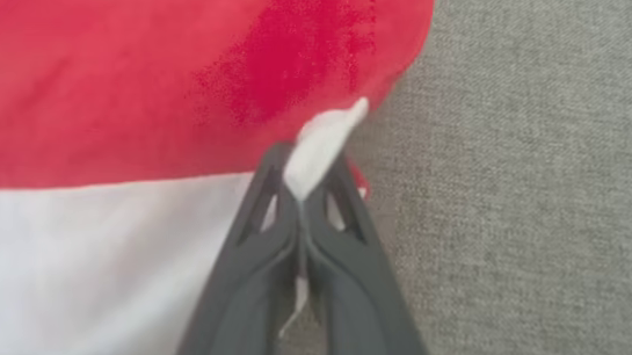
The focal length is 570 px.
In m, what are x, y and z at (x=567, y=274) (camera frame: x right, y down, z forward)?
(0.058, 0.022, 0.131)

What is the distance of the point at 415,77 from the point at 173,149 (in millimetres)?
69

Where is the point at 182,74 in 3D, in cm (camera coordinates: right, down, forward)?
(-2.6, -2.0, 11.2)

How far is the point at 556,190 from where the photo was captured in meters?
0.138

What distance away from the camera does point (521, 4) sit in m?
0.159

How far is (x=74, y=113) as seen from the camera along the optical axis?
0.360ft

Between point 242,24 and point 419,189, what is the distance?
5.7cm

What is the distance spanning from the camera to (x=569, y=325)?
127 mm

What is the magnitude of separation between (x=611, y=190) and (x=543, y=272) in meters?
0.028

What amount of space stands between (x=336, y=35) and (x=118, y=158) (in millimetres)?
50

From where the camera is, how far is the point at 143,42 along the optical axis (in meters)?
0.113

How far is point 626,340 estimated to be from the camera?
0.413ft

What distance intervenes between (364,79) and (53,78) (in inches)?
2.44

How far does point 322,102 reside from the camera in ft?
0.392

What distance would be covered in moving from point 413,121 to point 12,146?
0.090 meters

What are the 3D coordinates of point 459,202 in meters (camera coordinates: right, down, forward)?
(0.035, 0.006, 0.137)

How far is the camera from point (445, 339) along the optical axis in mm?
126

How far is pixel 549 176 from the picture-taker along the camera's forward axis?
0.457ft
